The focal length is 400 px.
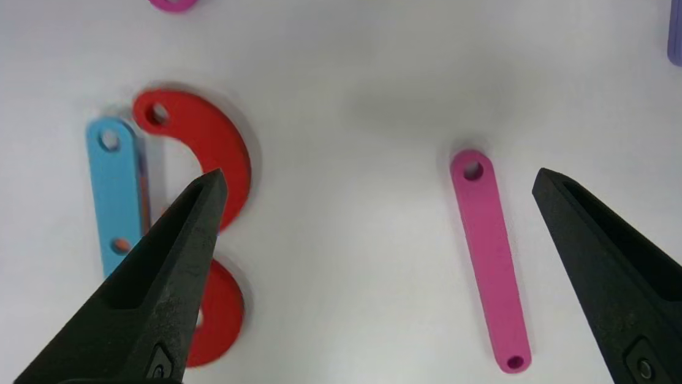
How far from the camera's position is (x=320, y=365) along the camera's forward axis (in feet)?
0.726

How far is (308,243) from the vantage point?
19.6cm

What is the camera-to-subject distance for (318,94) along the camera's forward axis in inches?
6.80

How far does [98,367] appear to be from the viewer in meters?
0.064

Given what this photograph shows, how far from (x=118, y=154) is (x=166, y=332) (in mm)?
121

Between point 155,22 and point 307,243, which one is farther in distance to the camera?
point 307,243

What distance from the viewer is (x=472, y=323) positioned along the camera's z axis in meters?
0.208

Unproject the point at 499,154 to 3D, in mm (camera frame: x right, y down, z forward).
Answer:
(72, -17, 177)

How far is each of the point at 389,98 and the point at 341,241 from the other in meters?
0.072

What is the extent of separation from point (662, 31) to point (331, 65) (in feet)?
0.449

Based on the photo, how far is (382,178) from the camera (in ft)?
0.603

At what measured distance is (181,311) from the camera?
88mm

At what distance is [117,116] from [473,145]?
161 mm

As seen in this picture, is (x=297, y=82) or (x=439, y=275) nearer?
(x=297, y=82)

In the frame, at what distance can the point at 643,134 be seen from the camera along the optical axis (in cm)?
17.1

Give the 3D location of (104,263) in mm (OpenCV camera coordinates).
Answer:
(-113, 34, 191)

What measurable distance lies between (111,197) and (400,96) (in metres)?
0.137

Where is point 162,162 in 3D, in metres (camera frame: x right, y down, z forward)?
(-0.082, -0.014, 0.185)

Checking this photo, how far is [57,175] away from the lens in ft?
0.627

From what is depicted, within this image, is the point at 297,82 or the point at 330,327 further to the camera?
the point at 330,327

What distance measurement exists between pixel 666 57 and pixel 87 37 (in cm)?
24.4
